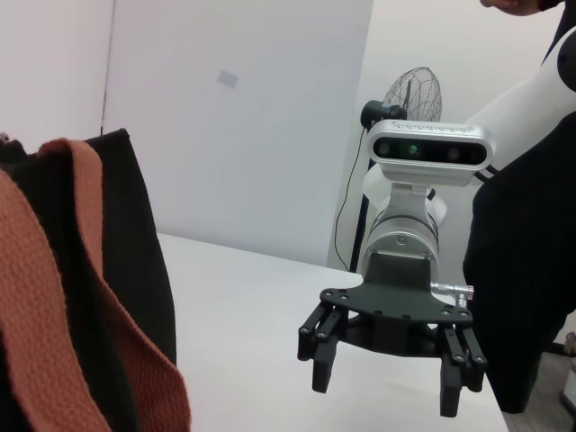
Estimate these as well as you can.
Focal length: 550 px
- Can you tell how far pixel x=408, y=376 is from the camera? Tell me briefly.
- Pixel x=408, y=376 is at a depth of 0.591 m.
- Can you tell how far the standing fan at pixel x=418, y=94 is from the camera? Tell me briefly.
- The standing fan at pixel x=418, y=94 is at a depth of 2.871 m.
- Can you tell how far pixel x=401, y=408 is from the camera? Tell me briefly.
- Pixel x=401, y=408 is at a depth of 0.524 m.
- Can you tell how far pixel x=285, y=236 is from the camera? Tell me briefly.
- Pixel x=285, y=236 is at a depth of 0.969 m.
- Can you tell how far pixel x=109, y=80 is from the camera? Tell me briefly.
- Pixel x=109, y=80 is at a depth of 0.921 m.
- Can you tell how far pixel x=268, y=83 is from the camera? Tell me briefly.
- Pixel x=268, y=83 is at a depth of 0.903 m.
